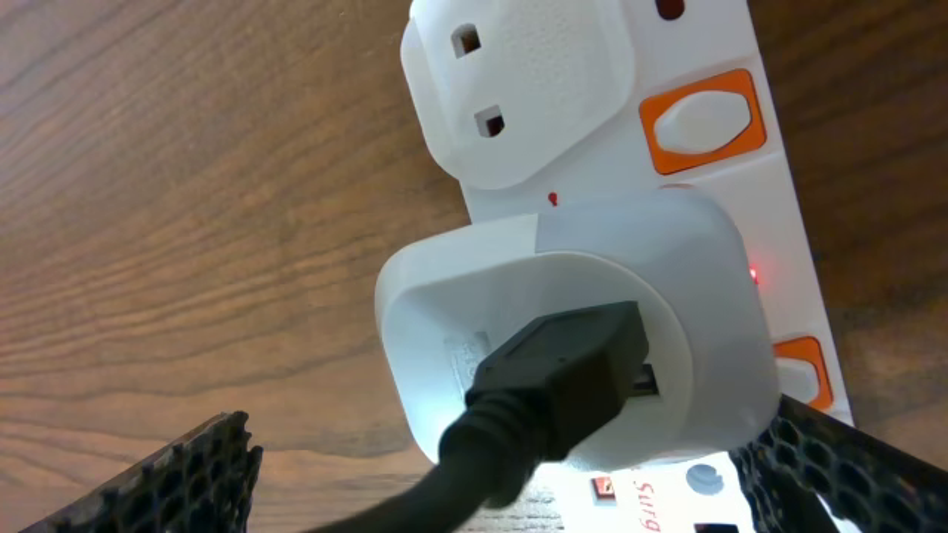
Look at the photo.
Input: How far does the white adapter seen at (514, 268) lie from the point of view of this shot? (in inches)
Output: Around 2.9 in
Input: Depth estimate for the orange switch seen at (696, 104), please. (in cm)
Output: Around 8.9 cm
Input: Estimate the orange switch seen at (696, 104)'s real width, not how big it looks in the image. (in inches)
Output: Around 0.8 in
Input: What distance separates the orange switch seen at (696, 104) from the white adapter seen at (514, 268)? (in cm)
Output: Around 4.9 cm
